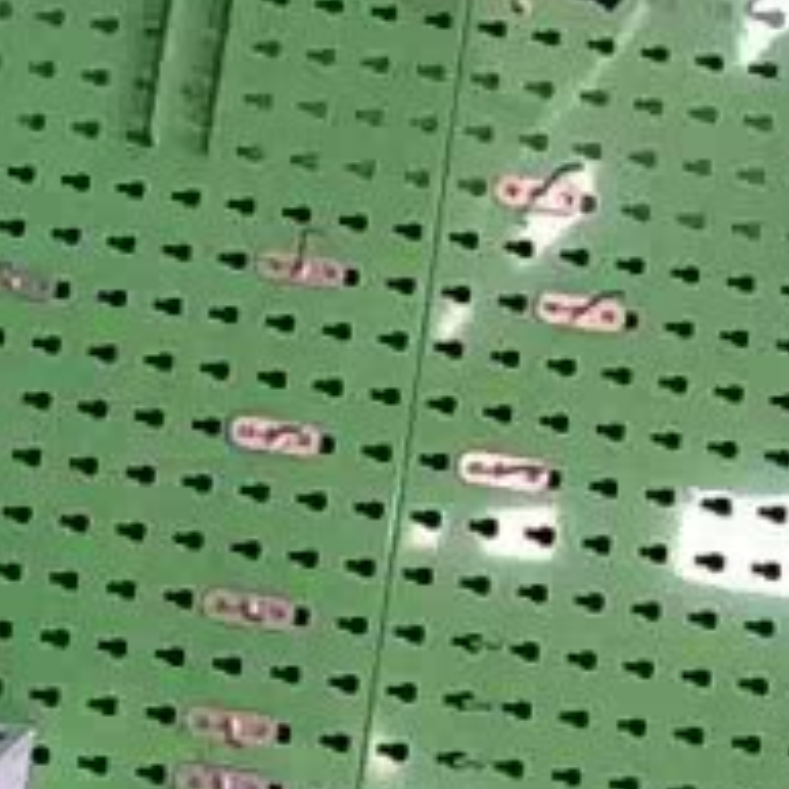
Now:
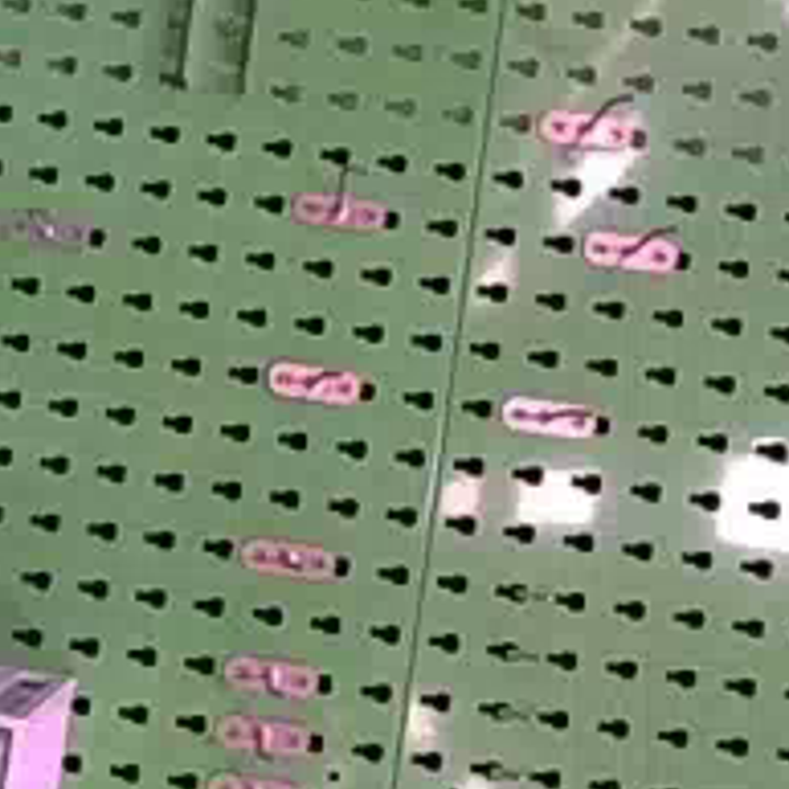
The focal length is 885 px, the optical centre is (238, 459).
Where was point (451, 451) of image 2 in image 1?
[409, 503]
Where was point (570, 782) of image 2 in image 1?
out of view
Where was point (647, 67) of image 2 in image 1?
[596, 136]
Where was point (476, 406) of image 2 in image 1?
[433, 460]
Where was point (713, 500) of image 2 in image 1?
[661, 553]
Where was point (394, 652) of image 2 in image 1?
[352, 701]
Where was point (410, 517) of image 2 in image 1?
[369, 567]
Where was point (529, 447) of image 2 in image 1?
[484, 500]
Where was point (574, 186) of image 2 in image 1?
[526, 247]
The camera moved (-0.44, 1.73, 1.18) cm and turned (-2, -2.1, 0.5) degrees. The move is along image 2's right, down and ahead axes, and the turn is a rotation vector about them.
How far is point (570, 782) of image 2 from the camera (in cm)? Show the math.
Match in image 1: out of view, so can't triangulate
Depth by eye ≈ 72.9 cm
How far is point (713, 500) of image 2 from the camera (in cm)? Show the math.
Match in image 1: (661, 553)
Lens distortion: small
With the camera's turn undone = (661, 553) rotated by (2, 2.1, -0.5) degrees = (701, 519)
Parallax in y = 519 − 500 = 19 px
Pixels from centre = 519 − 459 = 60 px
Depth = (focal length × move down − pixels from centre × move ahead) ÷ parallax = (885 × 1.73 − 60 × 1.18) ÷ 19 = (1531.05 − 70.8) ÷ 19 = 1460.25 ÷ 19 = 76.9 cm
